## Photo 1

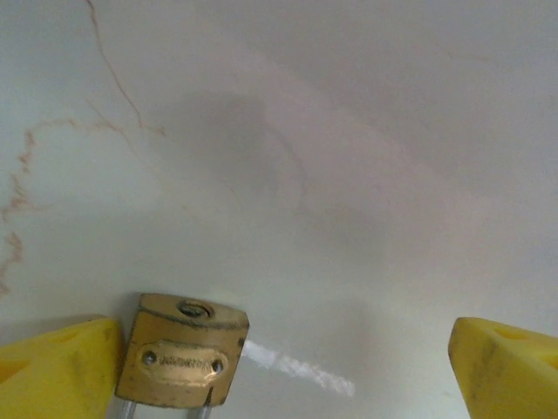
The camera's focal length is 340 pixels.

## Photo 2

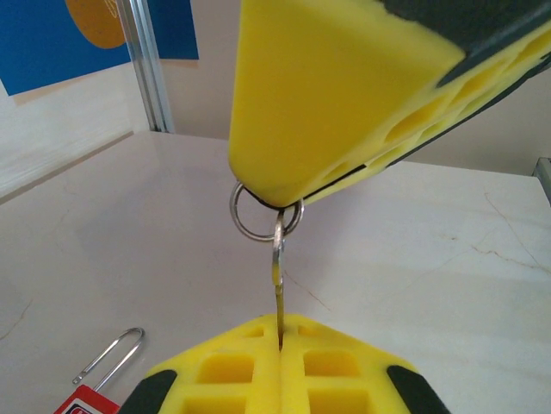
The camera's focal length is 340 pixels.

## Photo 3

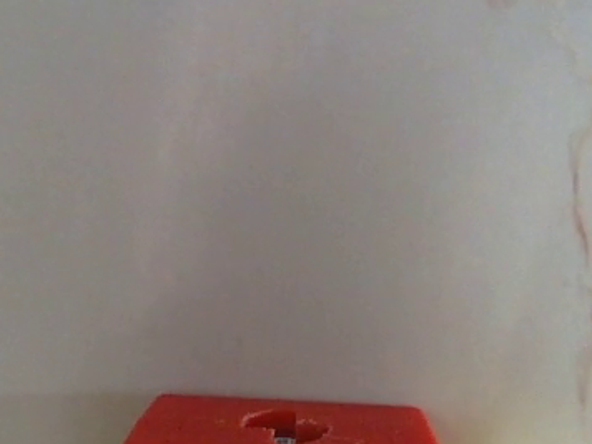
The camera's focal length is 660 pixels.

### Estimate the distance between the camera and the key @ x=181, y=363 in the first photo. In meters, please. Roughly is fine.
0.08 m.

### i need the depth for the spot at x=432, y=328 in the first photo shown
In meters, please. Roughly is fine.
0.12 m.

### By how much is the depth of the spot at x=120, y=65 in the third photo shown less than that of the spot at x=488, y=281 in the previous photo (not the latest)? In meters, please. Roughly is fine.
0.23 m.

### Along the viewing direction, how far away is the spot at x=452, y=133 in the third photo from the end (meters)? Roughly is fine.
0.10 m.

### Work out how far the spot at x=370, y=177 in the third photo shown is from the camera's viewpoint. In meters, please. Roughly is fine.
0.09 m.

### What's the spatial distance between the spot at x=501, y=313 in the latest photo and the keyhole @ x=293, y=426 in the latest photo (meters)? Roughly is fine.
0.03 m.

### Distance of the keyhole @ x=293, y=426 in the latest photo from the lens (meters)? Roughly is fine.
0.09 m.

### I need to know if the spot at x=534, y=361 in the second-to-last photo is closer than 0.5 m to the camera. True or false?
True.

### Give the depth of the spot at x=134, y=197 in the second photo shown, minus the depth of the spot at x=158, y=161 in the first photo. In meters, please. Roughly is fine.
0.39 m.

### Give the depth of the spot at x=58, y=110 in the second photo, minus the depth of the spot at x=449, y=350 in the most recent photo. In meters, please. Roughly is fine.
0.47 m.

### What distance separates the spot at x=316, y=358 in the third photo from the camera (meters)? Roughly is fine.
0.09 m.

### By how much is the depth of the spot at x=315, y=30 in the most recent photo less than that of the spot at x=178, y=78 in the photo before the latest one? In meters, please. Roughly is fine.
0.62 m.

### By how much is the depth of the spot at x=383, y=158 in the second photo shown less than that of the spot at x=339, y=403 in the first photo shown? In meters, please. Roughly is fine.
0.04 m.

